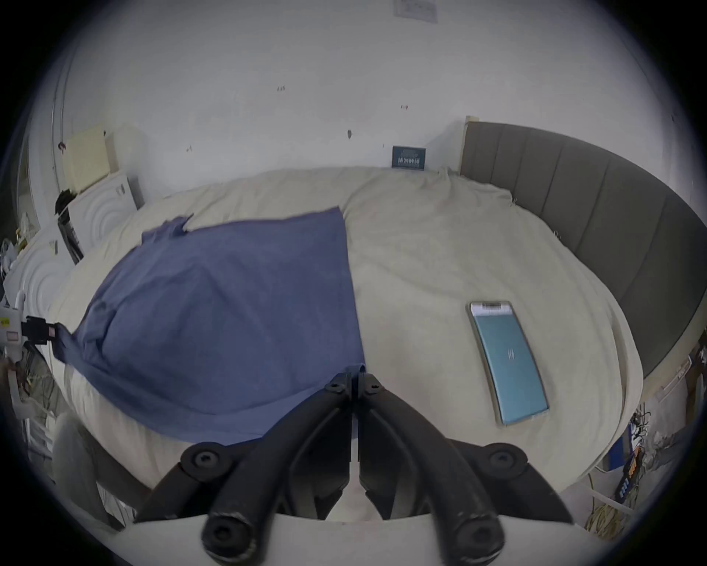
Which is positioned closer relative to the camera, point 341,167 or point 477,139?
point 477,139

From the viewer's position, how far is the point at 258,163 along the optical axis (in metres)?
0.953

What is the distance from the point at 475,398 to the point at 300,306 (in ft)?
0.767

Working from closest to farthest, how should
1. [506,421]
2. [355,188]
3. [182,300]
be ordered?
[506,421]
[182,300]
[355,188]

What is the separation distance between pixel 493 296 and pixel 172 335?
0.471 m

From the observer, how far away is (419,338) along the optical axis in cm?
23.1

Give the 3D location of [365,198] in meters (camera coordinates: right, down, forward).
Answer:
(0.030, -0.220, 0.518)

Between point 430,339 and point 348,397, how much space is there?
0.169 meters

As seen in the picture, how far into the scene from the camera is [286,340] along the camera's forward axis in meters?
0.226

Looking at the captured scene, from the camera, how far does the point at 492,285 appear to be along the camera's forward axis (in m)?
0.283

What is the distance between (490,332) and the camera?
22.1 centimetres

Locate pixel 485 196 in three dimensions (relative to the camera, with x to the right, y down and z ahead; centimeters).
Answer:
(41.6, -27.3, 53.7)

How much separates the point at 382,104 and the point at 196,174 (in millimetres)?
1149

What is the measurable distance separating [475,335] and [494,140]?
0.784 meters

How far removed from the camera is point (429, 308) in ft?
0.860

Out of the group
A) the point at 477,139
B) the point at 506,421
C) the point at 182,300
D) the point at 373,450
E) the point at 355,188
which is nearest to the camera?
the point at 373,450

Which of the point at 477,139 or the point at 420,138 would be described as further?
the point at 420,138

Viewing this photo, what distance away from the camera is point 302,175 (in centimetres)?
78.9

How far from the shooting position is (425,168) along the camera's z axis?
3.225 ft

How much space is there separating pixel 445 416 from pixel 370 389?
5.37 inches

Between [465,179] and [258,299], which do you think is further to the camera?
[465,179]

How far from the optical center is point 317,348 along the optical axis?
0.220 m

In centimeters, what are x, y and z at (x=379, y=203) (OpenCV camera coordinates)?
(6.5, -20.0, 49.8)
